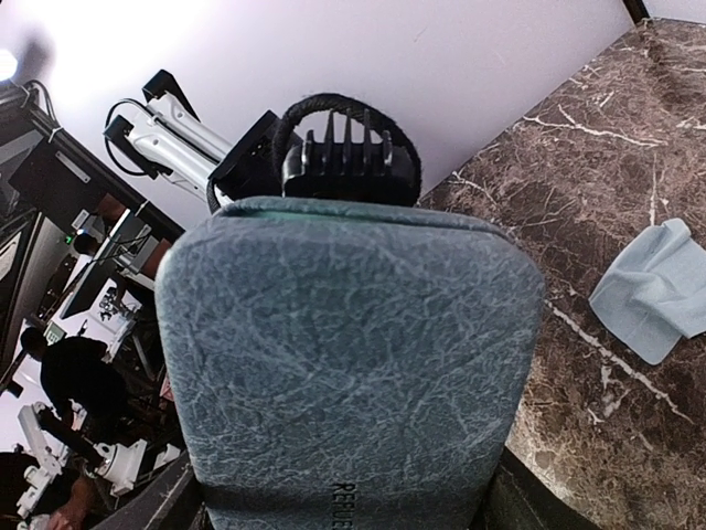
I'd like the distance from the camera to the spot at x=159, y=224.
Somewhere near 719 mm.
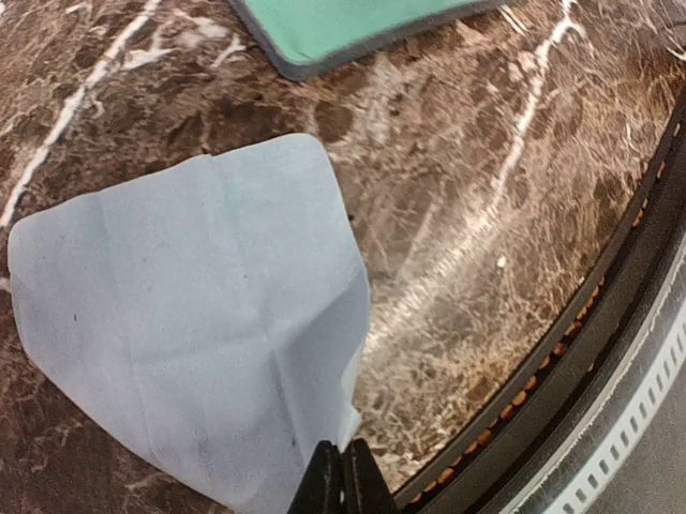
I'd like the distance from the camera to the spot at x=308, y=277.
Somewhere near 125 mm.
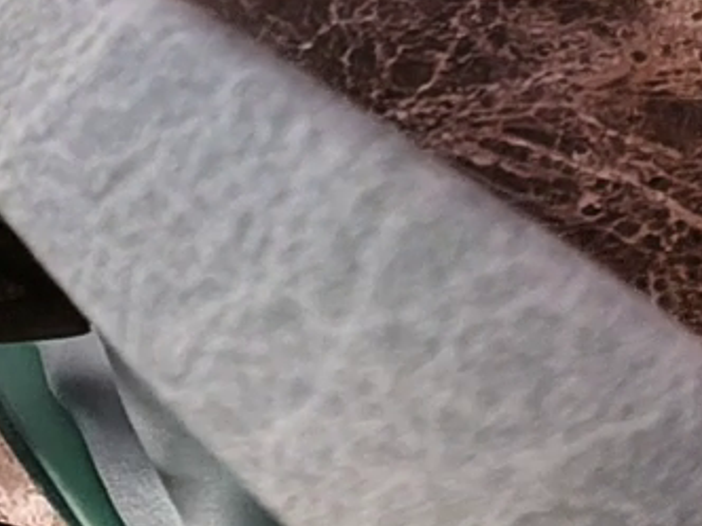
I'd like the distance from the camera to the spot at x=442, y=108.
Somewhere near 121 mm.
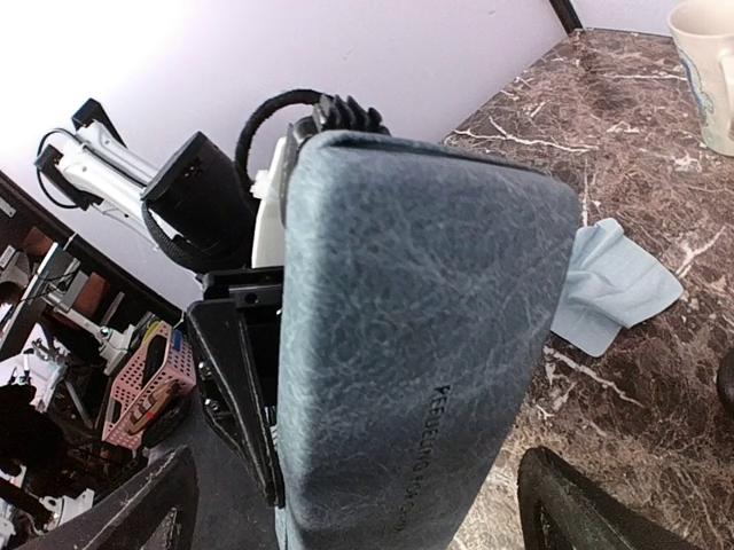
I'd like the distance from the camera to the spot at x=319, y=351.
Somewhere near 74 mm.
